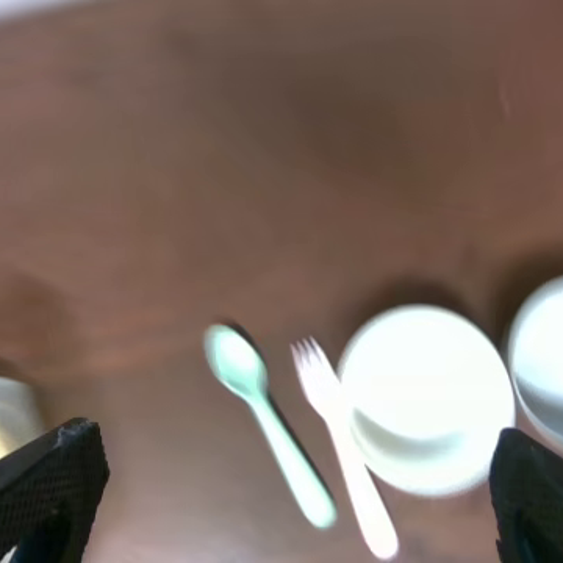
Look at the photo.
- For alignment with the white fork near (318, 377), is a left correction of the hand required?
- No.
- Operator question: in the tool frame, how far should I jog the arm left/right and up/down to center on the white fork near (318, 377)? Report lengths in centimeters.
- 1.9 cm right, 16.1 cm down.
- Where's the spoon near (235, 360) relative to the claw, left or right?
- Left.
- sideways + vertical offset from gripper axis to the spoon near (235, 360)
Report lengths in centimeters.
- 4.4 cm left, 14.7 cm down.
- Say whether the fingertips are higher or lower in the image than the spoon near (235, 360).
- Lower.
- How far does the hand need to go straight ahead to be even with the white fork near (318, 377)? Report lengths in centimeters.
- Approximately 25.4 cm.
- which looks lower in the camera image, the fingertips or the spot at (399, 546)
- The spot at (399, 546).
